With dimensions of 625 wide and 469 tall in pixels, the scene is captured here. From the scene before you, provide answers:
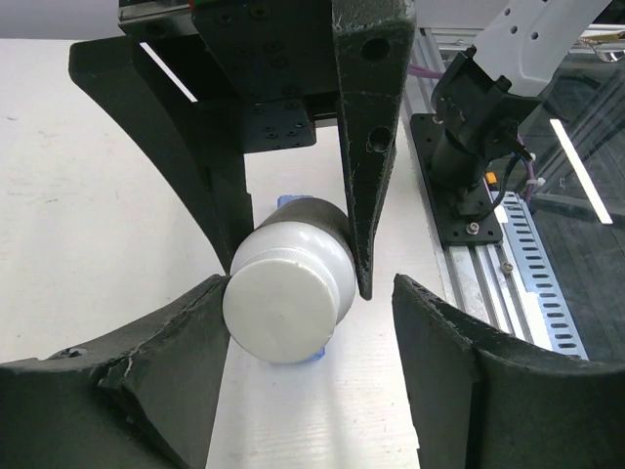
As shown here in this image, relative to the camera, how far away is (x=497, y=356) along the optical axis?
72mm

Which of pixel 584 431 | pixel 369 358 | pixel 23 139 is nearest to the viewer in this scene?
pixel 584 431

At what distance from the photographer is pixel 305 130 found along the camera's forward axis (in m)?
0.18

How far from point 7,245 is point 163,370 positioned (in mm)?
412

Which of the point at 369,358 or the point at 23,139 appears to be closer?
the point at 369,358

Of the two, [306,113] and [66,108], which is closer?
[306,113]

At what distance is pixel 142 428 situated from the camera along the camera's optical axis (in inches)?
2.86

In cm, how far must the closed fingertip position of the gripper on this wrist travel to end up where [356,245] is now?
2.5

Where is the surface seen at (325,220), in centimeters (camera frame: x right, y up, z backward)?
(0.5, 0.8, -16.4)

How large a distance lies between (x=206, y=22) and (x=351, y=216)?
8.2 cm

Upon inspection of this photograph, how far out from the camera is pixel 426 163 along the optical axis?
0.46 meters

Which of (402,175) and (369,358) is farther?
(402,175)

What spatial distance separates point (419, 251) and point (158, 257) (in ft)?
0.89

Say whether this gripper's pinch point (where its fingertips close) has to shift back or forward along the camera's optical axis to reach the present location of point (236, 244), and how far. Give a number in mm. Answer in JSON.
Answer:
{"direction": "forward", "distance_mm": 20}

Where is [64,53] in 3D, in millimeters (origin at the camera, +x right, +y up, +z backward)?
(-354, 264, -539)

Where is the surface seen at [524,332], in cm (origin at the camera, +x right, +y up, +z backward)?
(20.7, -9.2, -37.1)

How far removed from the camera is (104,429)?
62 mm

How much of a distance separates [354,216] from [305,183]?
0.992ft

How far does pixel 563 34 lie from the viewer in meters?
0.29

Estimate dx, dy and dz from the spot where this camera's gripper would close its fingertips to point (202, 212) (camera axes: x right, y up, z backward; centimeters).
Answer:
(-4.4, 2.8, -0.4)

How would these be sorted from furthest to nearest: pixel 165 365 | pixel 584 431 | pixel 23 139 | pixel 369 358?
pixel 23 139 → pixel 369 358 → pixel 165 365 → pixel 584 431

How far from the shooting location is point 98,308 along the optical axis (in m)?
0.36

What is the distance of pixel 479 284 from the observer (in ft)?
1.30

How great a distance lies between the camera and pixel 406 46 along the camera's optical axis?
10.2 cm

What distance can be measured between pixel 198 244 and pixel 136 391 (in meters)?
0.34

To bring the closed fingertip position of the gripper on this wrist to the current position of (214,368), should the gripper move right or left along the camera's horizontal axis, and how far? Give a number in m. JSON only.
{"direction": "left", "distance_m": 0.031}

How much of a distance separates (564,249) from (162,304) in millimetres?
430
